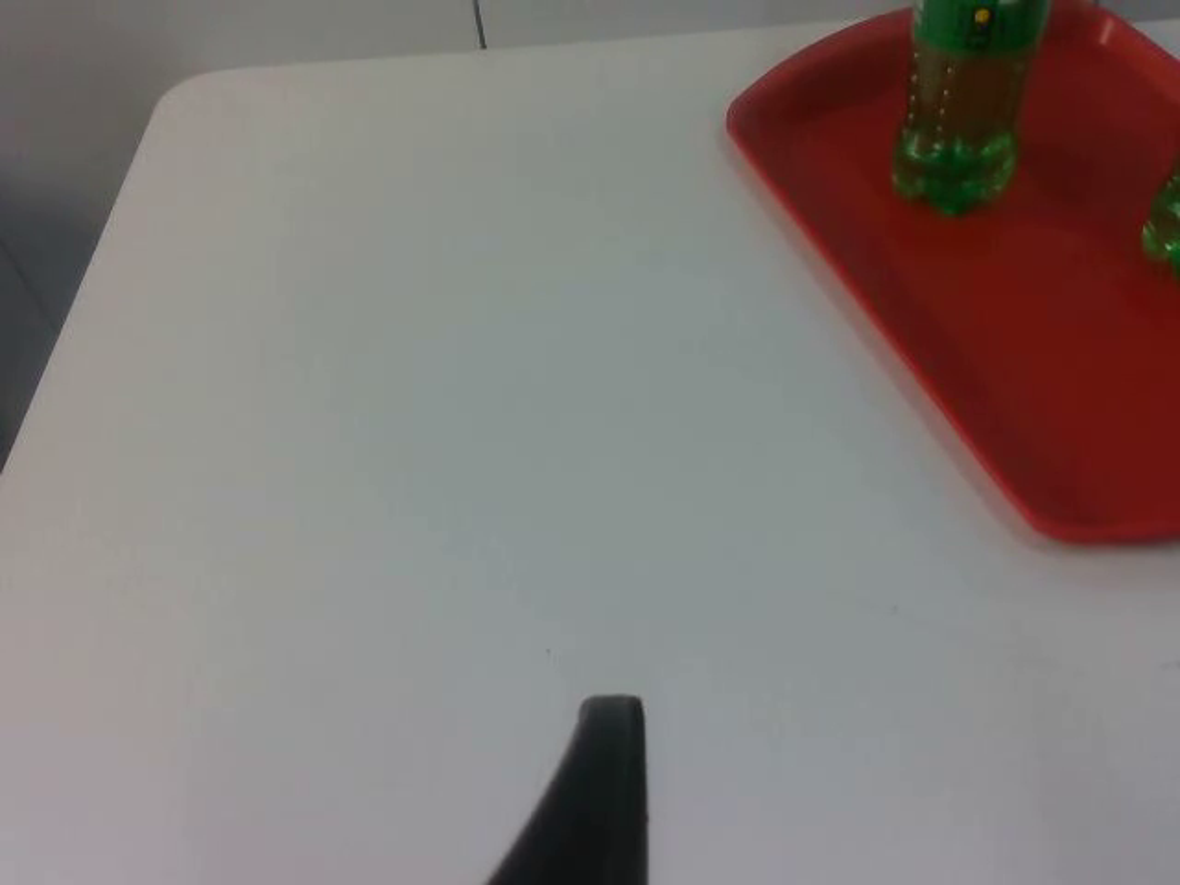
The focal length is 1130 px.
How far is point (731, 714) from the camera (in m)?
0.425
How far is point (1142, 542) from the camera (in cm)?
45.9
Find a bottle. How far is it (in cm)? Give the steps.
Location: (959, 111)
Endpoints: (908, 94), (1019, 111)
Size in pixels = sqrt((1019 - 908)^2 + (111 - 94)^2) = 112 px
Physical size ≈ 5.4 cm
Depth = focal length * physical size / size in pixels = 1130 * 5.4 / 112 = 54.5 cm
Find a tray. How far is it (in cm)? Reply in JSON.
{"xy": [1033, 369], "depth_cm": 52.4}
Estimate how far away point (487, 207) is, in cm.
63.8
